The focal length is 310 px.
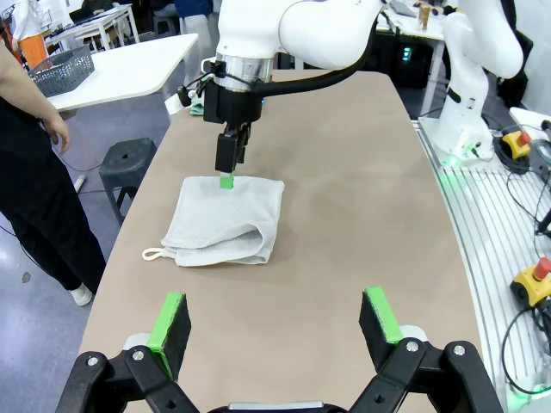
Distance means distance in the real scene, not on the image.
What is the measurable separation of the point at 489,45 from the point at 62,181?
1221 mm

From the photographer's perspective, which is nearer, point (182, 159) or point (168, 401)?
point (168, 401)

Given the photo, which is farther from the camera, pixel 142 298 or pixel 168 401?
pixel 142 298

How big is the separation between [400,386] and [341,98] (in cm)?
79.2

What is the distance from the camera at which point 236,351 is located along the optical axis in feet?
1.264

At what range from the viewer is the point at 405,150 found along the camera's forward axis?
0.631 meters

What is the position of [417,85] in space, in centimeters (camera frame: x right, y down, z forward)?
(128.6, -113.6, 244.2)

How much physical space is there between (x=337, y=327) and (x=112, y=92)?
1.024m

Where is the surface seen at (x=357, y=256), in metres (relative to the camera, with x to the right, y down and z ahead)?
(0.129, 0.069, 0.470)

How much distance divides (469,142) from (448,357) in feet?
2.863

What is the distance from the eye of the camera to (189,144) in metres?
0.676

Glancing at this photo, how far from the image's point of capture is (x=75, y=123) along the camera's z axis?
2.569 m

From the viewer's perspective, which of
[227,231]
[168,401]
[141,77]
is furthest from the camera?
[141,77]

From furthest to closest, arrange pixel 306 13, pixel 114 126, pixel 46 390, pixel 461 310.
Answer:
pixel 114 126 → pixel 46 390 → pixel 461 310 → pixel 306 13

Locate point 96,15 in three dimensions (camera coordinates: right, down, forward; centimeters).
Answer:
(-222.1, -246.6, 288.9)

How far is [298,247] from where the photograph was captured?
48.8 cm

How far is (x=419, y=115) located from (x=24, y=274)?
10.010ft

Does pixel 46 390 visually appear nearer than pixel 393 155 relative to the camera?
No

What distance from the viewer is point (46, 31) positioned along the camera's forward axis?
101.19 inches

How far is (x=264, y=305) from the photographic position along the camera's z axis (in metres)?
0.428

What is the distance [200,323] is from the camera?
1.355 ft

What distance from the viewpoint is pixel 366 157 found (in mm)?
617

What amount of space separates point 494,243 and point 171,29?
3945 millimetres
